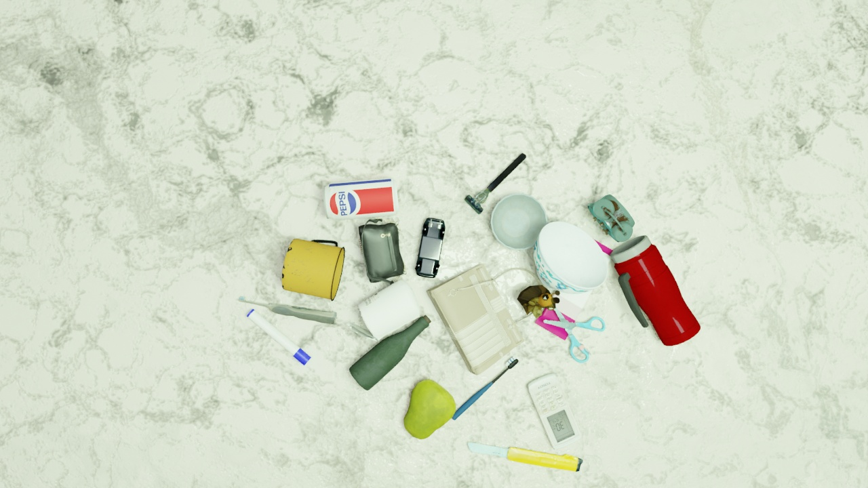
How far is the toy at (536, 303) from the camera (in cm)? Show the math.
Edge pixels: (517, 299), (559, 299)
True span across the view ≈ 7.6 cm
Apparent span = 559 - 517 = 42 px
Focal length ≈ 620 px
Distance from the camera = focal length * true span / apparent span = 620 * 7.6 / 42 = 112.2 cm
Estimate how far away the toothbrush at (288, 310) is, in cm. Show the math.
Edge pixels: (239, 300), (336, 315)
True span across the view ≈ 18.4 cm
Apparent span = sqrt((336 - 239)^2 + (315 - 300)^2) = 98 px
Distance from the camera = focal length * true span / apparent span = 620 * 18.4 / 98 = 116.4 cm
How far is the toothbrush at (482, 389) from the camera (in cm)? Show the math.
Edge pixels: (452, 419), (516, 358)
True span across the view ≈ 16.7 cm
Apparent span = sqrt((516 - 452)^2 + (419 - 358)^2) = 88 px
Distance from the camera = focal length * true span / apparent span = 620 * 16.7 / 88 = 117.7 cm
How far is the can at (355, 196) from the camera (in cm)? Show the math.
Edge pixels: (323, 202), (396, 196)
True span across the view ≈ 13.5 cm
Apparent span = sqrt((396 - 323)^2 + (202 - 196)^2) = 73 px
Distance from the camera = focal length * true span / apparent span = 620 * 13.5 / 73 = 114.7 cm
